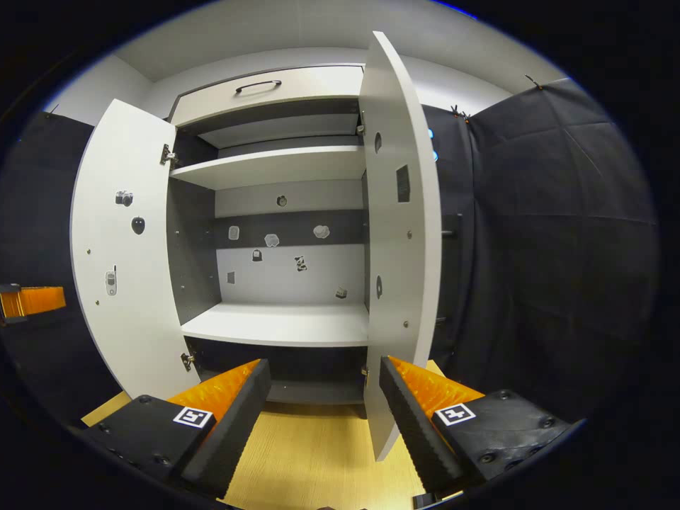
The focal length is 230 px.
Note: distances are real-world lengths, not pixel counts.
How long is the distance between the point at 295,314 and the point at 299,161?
0.45 m

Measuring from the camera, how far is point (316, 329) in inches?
20.00

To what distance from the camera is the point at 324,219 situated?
67.7cm

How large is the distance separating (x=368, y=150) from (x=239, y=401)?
427 mm

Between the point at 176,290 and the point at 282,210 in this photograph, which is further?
the point at 282,210

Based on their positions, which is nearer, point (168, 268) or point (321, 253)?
point (168, 268)

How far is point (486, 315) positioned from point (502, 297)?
126 millimetres

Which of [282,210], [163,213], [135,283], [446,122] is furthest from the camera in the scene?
[446,122]

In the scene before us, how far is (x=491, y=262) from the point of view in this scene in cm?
85.0

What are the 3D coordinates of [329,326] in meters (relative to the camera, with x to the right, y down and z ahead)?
(-0.023, 0.194, 0.521)

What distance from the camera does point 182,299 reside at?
1.580 ft

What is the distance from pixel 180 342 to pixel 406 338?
0.54 meters

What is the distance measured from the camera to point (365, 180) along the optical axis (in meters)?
0.58

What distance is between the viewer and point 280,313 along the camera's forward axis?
60.8 cm

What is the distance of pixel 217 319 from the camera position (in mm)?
543

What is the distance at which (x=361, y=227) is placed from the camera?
68.0 centimetres

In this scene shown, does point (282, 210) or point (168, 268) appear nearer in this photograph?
point (168, 268)

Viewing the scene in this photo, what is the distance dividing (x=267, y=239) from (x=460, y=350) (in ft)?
3.51

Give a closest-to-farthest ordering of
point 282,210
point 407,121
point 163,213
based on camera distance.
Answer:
point 407,121 < point 163,213 < point 282,210

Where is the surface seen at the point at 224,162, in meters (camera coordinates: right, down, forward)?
(-0.257, -0.241, 0.426)

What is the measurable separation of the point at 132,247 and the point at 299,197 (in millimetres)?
495

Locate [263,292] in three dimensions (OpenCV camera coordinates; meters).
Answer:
(-0.247, 0.140, 0.699)

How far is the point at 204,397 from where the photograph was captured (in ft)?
0.26
